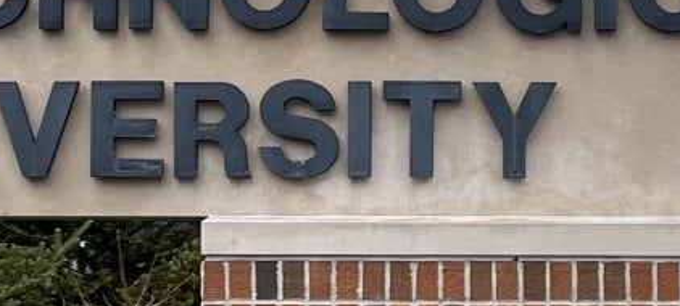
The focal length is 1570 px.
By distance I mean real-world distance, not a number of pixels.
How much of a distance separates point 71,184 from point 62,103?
0.29 meters

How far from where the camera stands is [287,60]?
18.8 ft

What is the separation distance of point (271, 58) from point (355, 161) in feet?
1.60

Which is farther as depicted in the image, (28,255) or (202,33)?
(28,255)

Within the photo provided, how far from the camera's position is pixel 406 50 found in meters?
5.68

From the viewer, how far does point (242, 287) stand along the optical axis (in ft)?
18.6

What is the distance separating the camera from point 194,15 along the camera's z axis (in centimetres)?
574

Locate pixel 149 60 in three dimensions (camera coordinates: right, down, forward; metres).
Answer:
(-0.69, -0.34, 5.79)

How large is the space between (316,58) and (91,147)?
871 millimetres

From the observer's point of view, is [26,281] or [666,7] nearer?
[666,7]

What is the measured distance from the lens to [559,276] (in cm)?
552

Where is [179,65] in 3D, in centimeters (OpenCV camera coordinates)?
(-58, -32, 577)

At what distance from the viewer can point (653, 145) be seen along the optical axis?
5.55 metres

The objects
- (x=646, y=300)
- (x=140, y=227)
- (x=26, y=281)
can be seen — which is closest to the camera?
(x=646, y=300)

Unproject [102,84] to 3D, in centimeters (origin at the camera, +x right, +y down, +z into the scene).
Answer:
(-85, -25, 577)

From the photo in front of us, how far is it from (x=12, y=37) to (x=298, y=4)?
3.47 ft

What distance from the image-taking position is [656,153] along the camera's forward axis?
5.55 meters

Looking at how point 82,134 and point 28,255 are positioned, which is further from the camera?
point 28,255

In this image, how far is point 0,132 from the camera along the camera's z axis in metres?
5.87

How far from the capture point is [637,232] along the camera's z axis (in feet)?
17.9

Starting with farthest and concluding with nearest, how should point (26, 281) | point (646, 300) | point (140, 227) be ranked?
point (140, 227) → point (26, 281) → point (646, 300)

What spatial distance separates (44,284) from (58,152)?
2.99m

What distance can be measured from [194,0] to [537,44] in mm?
1252
